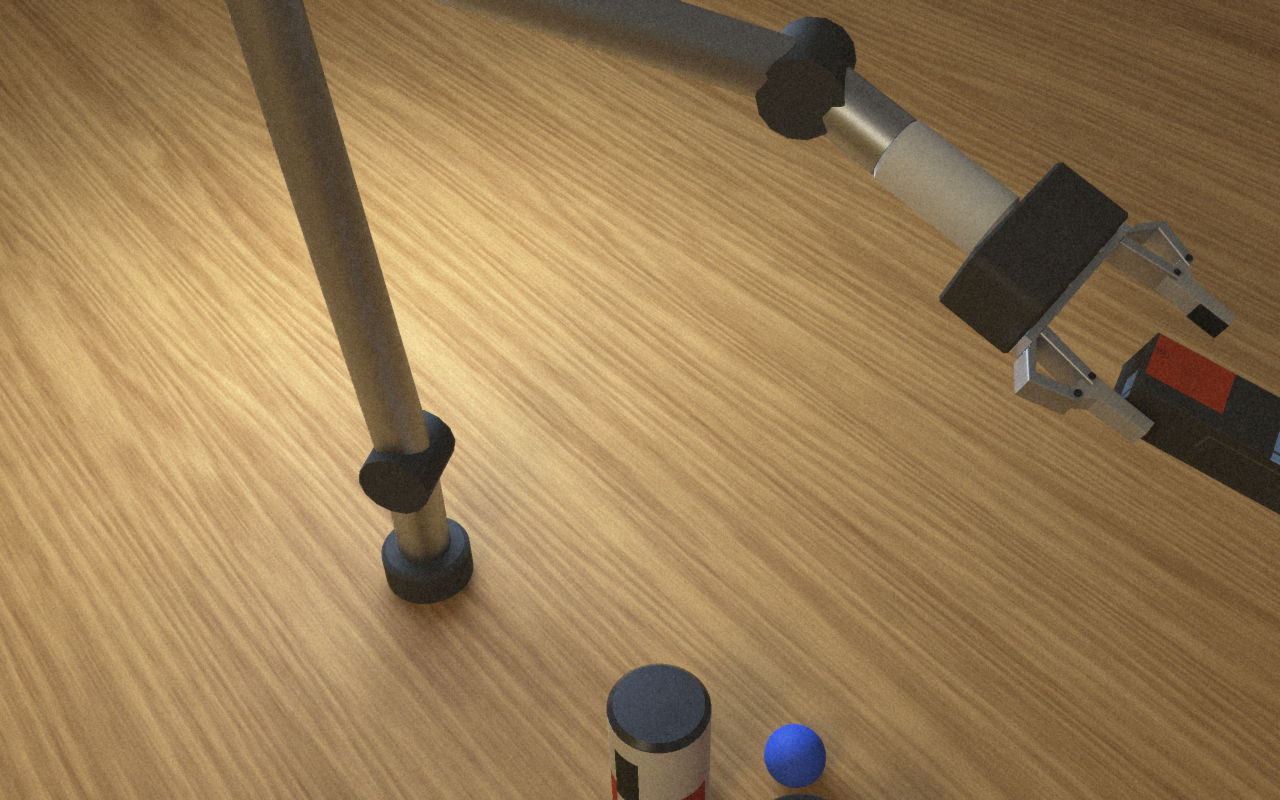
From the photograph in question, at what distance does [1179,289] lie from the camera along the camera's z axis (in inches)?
29.33

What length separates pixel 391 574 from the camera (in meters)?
0.991

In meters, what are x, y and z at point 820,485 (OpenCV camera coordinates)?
(0.157, 0.074, 1.095)

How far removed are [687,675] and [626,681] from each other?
3.9cm

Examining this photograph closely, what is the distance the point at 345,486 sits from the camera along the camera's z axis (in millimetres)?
1106

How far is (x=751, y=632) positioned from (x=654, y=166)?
69.2cm

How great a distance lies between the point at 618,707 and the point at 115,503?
1.810 feet

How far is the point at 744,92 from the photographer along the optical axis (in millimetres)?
764

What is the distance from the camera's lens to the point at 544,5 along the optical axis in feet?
2.329

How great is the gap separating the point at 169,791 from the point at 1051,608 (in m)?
0.672

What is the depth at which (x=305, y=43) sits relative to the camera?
720 mm

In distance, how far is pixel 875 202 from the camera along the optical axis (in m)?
1.425

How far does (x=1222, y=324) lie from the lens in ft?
2.423

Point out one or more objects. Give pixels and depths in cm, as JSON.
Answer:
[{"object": "can", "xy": [659, 735], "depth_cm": 77.0}]

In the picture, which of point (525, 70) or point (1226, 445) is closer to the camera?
point (1226, 445)

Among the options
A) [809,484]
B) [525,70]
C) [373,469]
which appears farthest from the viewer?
[525,70]

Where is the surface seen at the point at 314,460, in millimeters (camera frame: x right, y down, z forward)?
(-293, 54, 1132)

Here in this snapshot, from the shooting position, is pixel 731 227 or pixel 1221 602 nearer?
pixel 1221 602
